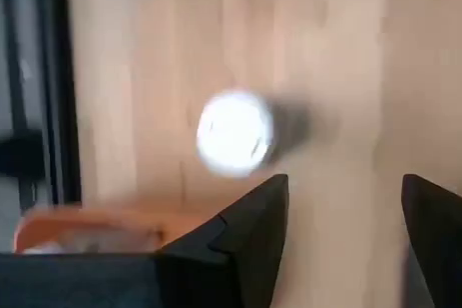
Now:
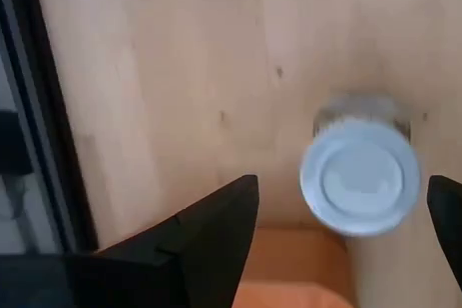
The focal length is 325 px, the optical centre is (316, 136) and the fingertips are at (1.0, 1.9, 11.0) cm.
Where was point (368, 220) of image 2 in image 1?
[234, 163]
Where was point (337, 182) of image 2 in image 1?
[214, 132]
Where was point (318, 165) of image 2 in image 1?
[209, 118]
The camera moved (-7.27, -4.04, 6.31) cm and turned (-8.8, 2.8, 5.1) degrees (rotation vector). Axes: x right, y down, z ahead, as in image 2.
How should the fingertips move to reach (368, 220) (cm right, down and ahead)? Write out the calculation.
Same point in image 1: (234, 163)
Lens distortion: small
With the camera's turn undone = (234, 163) rotated by (8.8, -2.8, -5.1) degrees = (218, 121)
Disparity in x = 218 − 368 = -150 px
Pixels from centre = 218 − 316 = -98 px
Depth = (focal length × move right − pixels from centre × move ahead) ÷ disparity = (325 × (-7.27) − (-98) × 6.31) ÷ (-150) = (-2362.75 − (-618.38)) ÷ (-150) = -1744.37 ÷ (-150) = 11.6 cm
Right of the camera = (x − centre x) × depth ÷ focal length = (368 − 316) × 11.6 ÷ 325 = 1.9 cm
Down from the camera = (y − centre y) × depth ÷ focal length = (220 − 136) × 11.6 ÷ 325 = 3.0 cm
From the fingertips = (right, down, depth) − fingertips = (1.9, 3.0, 11.6) − (1.0, 1.9, 11.0) = (0.9, 1.1, 0.6) cm
Between the fingers? maybe
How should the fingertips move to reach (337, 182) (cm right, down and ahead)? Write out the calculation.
Same point in image 1: (214, 132)
Lens distortion: small
With the camera's turn undone = (214, 132) rotated by (8.8, -2.8, -5.1) degrees = (193, 91)
Disparity in x = 193 − 337 = -144 px
Pixels from centre = 193 − 316 = -123 px
Depth = (focal length × move right − pixels from centre × move ahead) ÷ disparity = (325 × (-7.27) − (-123) × 6.31) ÷ (-144) = (-2362.75 − (-776.13)) ÷ (-144) = -1586.62 ÷ (-144) = 11.0 cm
Right of the camera = (x − centre x) × depth ÷ focal length = (337 − 316) × 11.0 ÷ 325 = 0.7 cm
Down from the camera = (y − centre y) × depth ÷ focal length = (182 − 136) × 11.0 ÷ 325 = 1.6 cm
From the fingertips = (right, down, depth) − fingertips = (0.7, 1.6, 11.0) − (1.0, 1.9, 11.0) = (-0.3, -0.3, 0.0) cm
Between the fingers? yes
